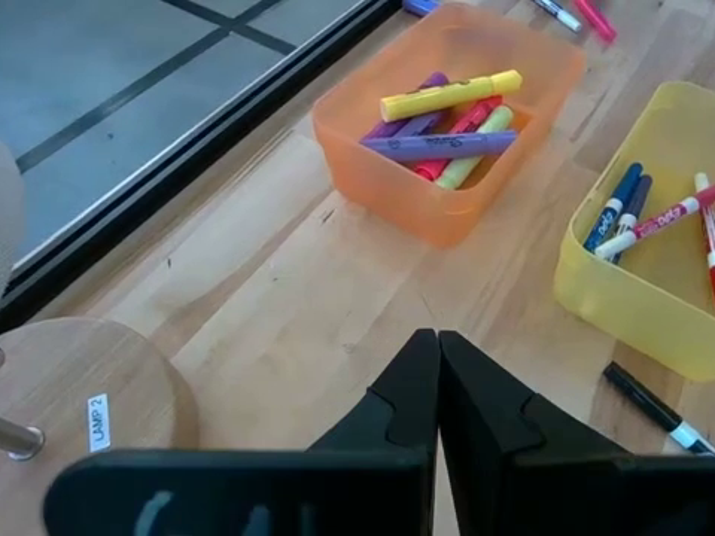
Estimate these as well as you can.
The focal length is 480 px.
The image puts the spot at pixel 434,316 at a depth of 0.307 meters.
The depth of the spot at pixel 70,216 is 1.592 meters.
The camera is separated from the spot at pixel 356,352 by 0.297 meters.
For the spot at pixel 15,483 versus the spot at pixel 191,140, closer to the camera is the spot at pixel 15,483.
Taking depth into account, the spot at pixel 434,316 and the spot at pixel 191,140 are 0.236 meters apart.
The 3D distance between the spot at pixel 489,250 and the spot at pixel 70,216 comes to 1.608 meters.
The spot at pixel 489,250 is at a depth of 0.333 meters.
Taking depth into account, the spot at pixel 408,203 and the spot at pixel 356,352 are 0.101 meters apart.
